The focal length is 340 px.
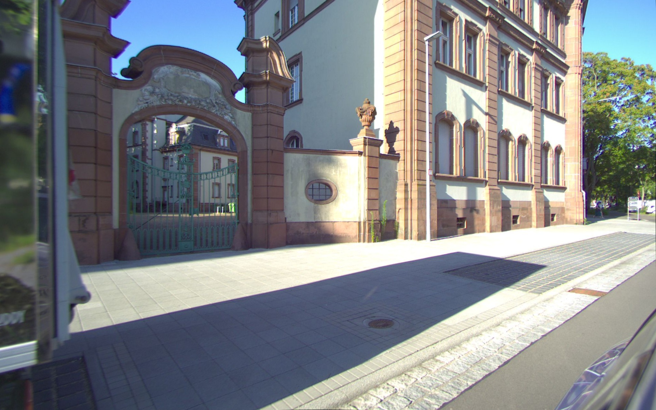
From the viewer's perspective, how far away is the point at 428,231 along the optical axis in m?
12.4

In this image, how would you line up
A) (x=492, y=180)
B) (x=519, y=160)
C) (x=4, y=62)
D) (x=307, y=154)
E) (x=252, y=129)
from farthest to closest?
(x=519, y=160) > (x=492, y=180) > (x=307, y=154) > (x=252, y=129) > (x=4, y=62)

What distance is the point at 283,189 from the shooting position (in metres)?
10.6

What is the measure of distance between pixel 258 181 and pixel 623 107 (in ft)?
195

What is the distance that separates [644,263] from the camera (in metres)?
8.29

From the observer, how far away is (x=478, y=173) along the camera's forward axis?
617 inches

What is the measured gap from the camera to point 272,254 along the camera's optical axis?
890 cm

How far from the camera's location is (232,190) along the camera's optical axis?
1017cm

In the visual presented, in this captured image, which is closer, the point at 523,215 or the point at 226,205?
the point at 226,205

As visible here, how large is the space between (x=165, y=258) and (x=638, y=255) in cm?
1292

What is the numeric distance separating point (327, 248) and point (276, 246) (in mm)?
1585

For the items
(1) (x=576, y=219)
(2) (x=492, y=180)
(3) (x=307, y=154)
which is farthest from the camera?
(1) (x=576, y=219)

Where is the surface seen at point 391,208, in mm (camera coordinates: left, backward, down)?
(-2480, -12427, 265)

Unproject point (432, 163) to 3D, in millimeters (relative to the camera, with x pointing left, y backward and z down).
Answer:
(-4168, -12983, -1369)

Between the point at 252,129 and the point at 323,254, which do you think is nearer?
the point at 323,254

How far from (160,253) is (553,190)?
21906 mm

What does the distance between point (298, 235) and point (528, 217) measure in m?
14.2

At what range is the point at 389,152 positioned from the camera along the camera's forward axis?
1279 centimetres

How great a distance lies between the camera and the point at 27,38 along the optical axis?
1.49 m

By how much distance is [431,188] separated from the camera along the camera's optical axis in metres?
12.3

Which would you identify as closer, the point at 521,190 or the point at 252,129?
the point at 252,129

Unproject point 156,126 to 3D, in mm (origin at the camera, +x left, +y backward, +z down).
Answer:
(27511, -55956, -11870)

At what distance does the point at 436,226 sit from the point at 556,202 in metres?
12.9
